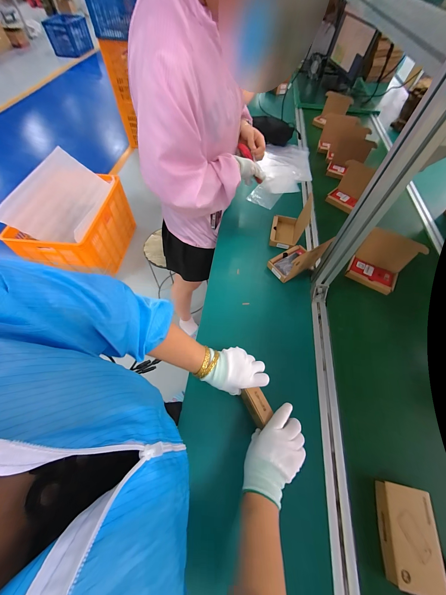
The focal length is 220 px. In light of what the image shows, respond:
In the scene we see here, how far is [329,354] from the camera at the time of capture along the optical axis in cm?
58.1

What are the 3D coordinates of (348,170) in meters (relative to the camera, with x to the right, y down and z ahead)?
(0.501, -0.504, 0.879)

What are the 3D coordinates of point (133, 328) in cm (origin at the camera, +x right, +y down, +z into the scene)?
(-13.2, 4.6, 32.7)

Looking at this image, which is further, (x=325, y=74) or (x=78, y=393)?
(x=325, y=74)

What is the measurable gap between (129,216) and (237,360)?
179.5 cm

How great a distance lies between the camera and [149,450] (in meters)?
0.17

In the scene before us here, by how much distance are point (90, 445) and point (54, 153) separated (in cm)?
199.8

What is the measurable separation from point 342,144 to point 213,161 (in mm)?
836

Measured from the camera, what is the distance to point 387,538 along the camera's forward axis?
1.288 ft

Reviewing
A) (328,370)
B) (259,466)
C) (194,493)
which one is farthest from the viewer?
(328,370)

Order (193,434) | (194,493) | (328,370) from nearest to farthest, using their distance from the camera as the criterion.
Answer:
1. (194,493)
2. (193,434)
3. (328,370)

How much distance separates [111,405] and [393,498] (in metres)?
0.54

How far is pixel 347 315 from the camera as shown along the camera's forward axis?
73.0cm

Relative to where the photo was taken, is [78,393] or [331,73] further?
[331,73]

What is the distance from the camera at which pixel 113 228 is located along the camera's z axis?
157.2 centimetres

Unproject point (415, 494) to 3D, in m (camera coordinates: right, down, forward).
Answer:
(0.358, 0.367, 0.410)

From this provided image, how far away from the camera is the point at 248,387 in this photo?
0.42 meters

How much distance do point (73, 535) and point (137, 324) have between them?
0.24 metres

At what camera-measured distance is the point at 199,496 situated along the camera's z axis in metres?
0.39

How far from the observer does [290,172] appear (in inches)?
39.70

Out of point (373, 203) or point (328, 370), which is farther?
point (328, 370)

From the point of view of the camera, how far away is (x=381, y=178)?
396 mm

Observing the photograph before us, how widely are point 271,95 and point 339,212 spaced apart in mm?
1309
